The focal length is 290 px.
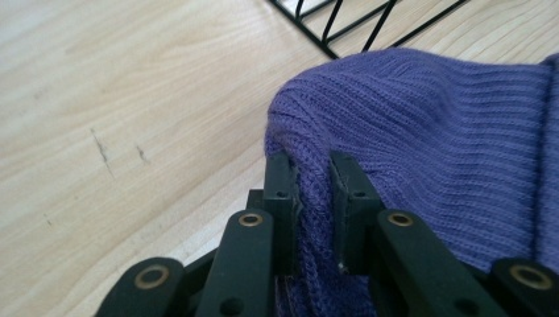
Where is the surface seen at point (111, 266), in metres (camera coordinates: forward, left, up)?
(0.155, 0.092, -0.059)

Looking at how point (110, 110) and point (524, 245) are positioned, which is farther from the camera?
point (110, 110)

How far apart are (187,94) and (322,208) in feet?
0.469

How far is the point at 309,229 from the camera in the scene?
0.296 feet

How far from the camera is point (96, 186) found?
17.3 centimetres

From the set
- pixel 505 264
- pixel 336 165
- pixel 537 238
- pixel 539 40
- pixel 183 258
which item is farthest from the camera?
pixel 539 40

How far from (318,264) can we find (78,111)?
197mm

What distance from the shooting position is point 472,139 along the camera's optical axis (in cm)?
15.4

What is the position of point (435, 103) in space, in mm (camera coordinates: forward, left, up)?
(141, -77, 27)

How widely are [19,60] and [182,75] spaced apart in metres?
0.135

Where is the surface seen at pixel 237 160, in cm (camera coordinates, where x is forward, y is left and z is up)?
(17.4, 2.6, -0.1)

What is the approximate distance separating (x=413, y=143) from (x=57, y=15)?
0.960 feet

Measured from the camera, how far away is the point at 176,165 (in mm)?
176

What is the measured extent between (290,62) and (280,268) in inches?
6.10

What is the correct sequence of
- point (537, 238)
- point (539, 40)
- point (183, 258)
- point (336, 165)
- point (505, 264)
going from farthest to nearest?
point (539, 40) → point (183, 258) → point (537, 238) → point (336, 165) → point (505, 264)

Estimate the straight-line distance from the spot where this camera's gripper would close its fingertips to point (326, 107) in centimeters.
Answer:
3.1

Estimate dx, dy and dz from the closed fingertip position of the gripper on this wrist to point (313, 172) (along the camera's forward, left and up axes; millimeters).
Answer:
(-18, -1, 3)

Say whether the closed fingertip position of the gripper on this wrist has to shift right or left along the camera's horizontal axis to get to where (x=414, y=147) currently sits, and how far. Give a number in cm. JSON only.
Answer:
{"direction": "right", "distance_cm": 5.5}

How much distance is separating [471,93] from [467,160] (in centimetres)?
4.5

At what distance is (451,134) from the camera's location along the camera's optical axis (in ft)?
0.502

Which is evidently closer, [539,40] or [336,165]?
[336,165]

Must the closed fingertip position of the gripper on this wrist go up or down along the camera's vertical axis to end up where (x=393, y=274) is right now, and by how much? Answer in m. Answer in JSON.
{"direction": "down", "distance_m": 0.016}

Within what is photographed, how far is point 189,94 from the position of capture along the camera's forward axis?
0.196 metres

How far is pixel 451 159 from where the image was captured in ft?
0.484

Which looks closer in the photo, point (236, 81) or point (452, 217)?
point (452, 217)

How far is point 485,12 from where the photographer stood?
0.206m

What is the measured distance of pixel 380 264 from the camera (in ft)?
0.224
